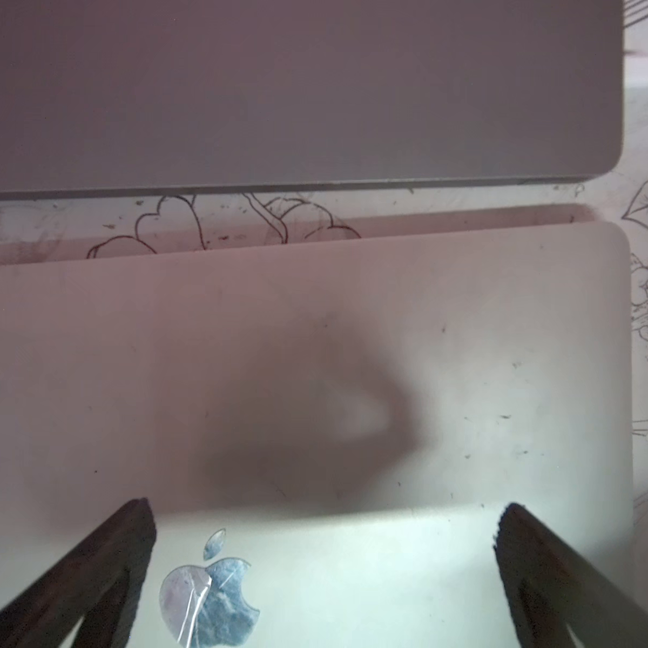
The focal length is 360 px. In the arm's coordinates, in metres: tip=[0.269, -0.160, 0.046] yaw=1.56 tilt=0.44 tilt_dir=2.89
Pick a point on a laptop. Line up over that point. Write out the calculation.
Laptop: pixel (17, 98)
Spot straight below the gripper: (319, 479)
Offset right in the image ≈ -0.088 m
Offset up in the image ≈ 0.110 m
Image right, in the arm's axes = (cos(yaw), sin(yaw)) = (cos(1.56), sin(1.56)) = (0.011, 1.000)
Image up, in the arm's axes = (-sin(yaw), cos(yaw)) = (-1.000, 0.011)
Move = offset right × image right + offset up × image up = -0.088 × (0.011, 1.000) + 0.110 × (-1.000, 0.011) = (-0.111, -0.087) m
Target = tip + move = (0.269, -0.160) + (-0.111, -0.087) = (0.158, -0.247) m
Length of the move = √((-0.111)² + (-0.087)²) = 0.141 m
Lined up before the move (within 0.02 m)? 0.141 ≥ 0.02, so no
